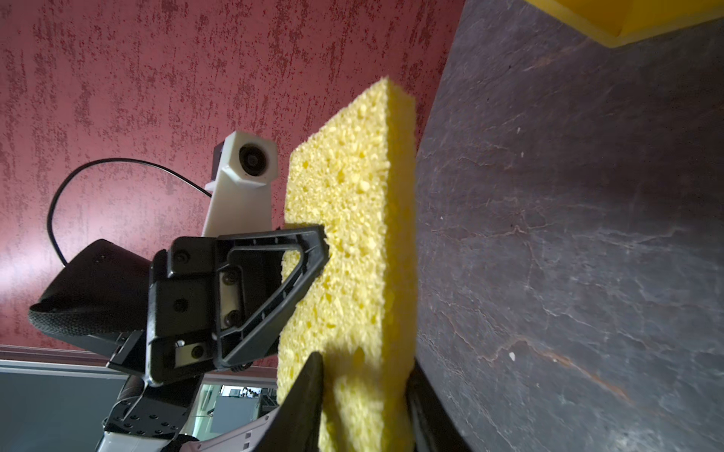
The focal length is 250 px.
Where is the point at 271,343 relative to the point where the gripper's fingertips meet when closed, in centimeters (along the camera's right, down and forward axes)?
(-4.2, 0.7, 3.2)

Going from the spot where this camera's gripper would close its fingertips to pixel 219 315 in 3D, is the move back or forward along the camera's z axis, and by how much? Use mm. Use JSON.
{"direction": "forward", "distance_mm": 36}

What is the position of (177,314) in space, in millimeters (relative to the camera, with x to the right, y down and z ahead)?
(-93, 46, 132)

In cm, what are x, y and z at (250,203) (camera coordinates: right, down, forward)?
(-7.6, -1.1, 18.1)

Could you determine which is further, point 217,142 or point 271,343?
point 217,142

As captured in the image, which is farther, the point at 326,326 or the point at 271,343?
the point at 271,343

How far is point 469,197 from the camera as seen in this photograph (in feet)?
1.070

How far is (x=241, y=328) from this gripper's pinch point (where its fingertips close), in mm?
60

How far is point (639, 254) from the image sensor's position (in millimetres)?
159

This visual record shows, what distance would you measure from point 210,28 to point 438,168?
45.3 cm

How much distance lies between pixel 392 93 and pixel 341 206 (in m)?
0.040

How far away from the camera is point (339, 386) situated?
8.3 cm

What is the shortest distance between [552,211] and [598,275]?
0.059m

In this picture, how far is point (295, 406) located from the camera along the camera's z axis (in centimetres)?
6.7

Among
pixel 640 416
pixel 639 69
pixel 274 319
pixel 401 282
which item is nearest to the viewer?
pixel 401 282

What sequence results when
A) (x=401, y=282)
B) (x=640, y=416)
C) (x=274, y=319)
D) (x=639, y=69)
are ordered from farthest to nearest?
(x=639, y=69), (x=640, y=416), (x=274, y=319), (x=401, y=282)

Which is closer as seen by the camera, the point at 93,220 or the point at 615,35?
the point at 615,35

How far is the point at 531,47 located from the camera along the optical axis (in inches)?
10.86

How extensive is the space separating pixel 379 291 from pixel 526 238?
22.1cm

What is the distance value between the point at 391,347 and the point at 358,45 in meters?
0.543

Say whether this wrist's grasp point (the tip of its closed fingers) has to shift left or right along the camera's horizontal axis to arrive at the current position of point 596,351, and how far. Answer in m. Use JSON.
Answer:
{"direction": "right", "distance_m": 0.162}

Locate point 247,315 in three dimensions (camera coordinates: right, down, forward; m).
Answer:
(-0.057, 0.046, 0.131)

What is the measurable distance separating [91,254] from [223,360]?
0.130 metres

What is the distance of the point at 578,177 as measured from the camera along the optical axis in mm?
203

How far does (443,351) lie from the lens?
0.314 meters

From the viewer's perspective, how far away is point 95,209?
1.591ft

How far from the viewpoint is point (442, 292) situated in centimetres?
33.7
